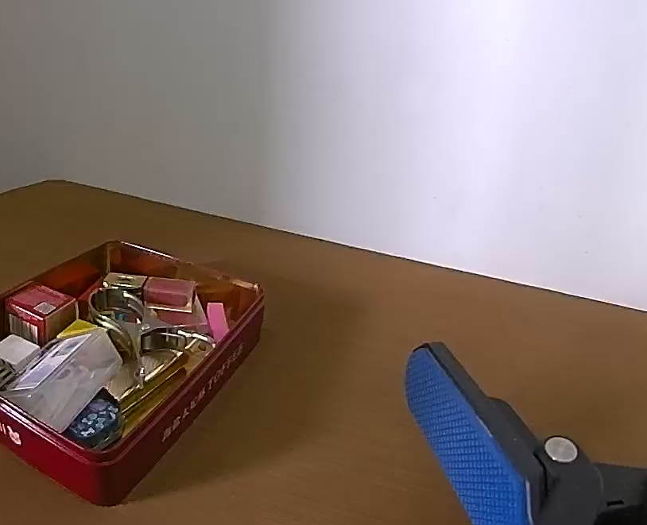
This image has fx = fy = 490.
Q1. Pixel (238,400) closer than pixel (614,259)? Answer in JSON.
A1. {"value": true}

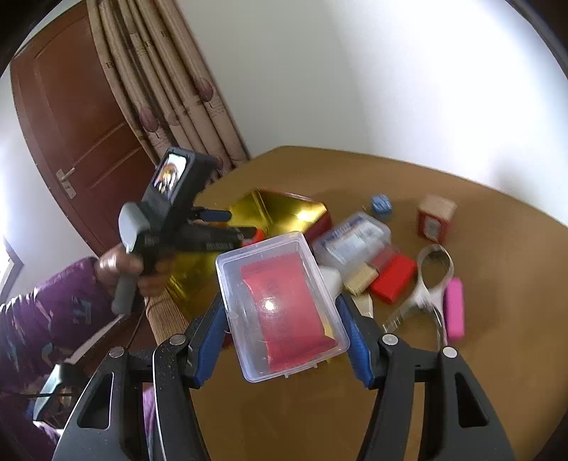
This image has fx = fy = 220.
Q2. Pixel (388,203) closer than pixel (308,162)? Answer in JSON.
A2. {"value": true}

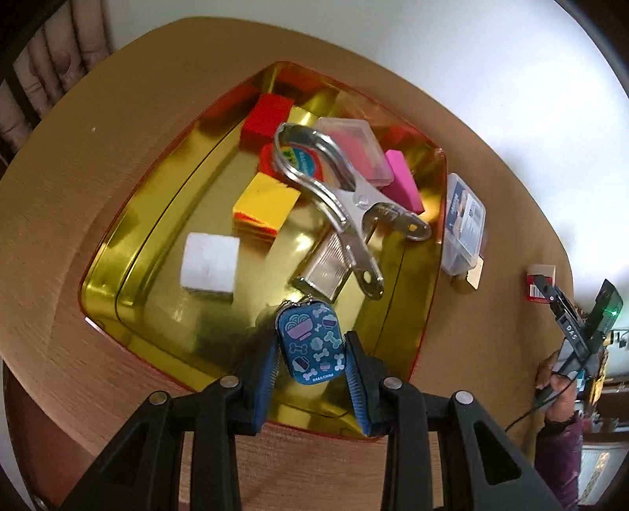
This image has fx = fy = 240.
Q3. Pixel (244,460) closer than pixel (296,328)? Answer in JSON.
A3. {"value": false}

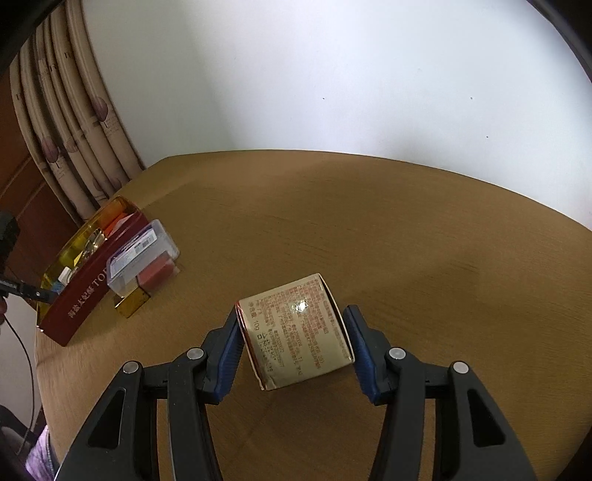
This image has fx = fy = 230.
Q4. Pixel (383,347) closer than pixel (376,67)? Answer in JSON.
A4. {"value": true}

